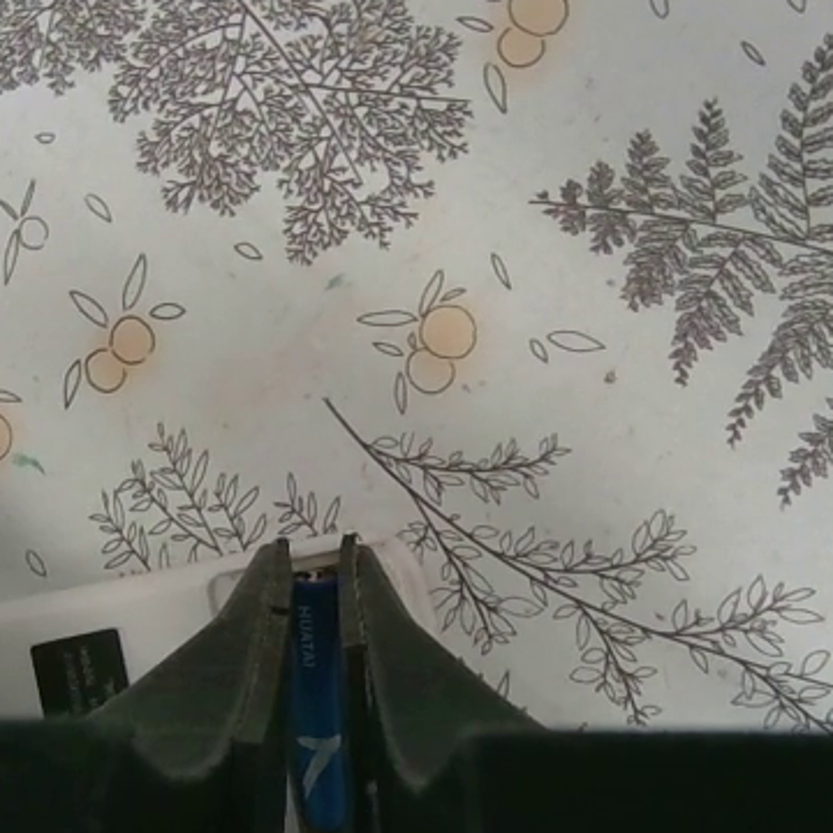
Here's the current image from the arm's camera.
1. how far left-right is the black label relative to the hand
Should be 4.1 centimetres to the left.
